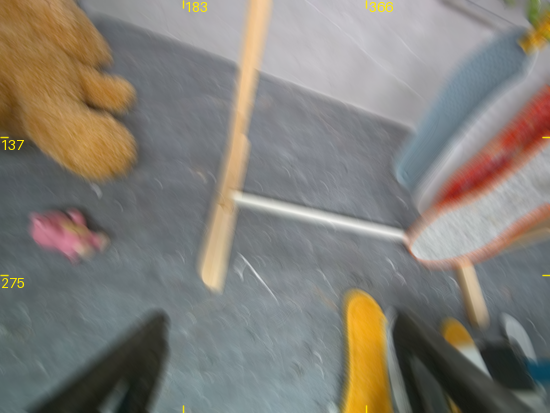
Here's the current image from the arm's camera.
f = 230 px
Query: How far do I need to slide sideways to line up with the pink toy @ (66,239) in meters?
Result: 0.219 to the left
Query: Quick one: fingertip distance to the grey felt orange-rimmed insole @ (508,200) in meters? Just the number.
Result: 0.306
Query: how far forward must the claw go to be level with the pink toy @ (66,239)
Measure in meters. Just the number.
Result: 0.129
